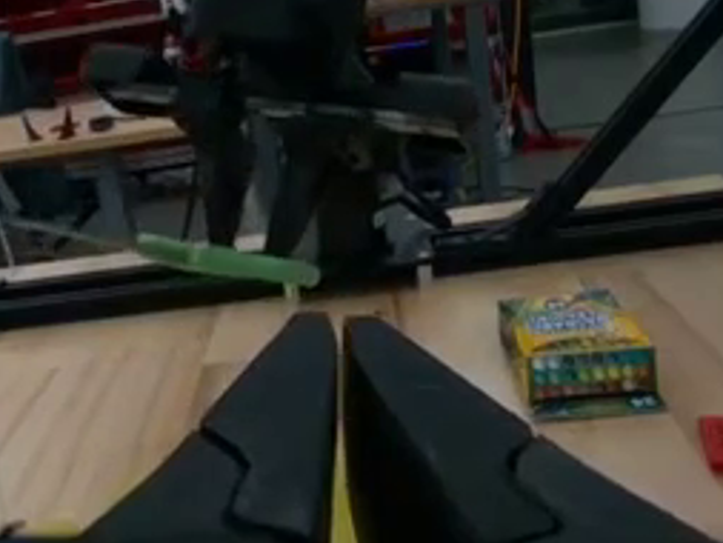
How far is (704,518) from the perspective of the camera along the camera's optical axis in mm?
440

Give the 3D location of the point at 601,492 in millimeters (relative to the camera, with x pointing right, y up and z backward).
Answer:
(17, -16, -69)

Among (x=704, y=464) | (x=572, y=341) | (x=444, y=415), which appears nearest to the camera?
(x=444, y=415)

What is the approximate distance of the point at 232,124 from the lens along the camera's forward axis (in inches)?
16.09

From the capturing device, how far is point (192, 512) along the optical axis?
6.3cm

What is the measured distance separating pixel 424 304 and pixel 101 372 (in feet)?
0.835

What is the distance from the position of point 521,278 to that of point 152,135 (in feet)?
5.879

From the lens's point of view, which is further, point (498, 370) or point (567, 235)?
point (567, 235)

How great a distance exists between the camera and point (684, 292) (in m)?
0.683

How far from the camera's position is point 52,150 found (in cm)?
240.4

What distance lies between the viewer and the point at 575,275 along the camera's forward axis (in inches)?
29.27

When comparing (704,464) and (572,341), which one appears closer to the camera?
(704,464)

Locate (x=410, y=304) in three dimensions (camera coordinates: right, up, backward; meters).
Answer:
(0.036, -0.025, -0.740)

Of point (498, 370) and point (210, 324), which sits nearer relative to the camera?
point (498, 370)

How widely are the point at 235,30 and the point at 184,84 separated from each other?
0.036m

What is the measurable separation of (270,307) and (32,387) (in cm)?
20.4

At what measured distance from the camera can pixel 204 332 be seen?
0.745 m

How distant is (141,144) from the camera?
240.3cm

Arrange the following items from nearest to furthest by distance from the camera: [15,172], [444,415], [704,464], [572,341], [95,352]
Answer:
[444,415] → [704,464] → [572,341] → [95,352] → [15,172]

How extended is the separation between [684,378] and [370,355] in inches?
19.93

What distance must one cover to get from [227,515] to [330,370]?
1.29 inches

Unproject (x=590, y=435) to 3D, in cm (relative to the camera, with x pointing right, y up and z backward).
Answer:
(12.1, -8.7, -51.8)

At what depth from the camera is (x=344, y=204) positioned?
2.483ft
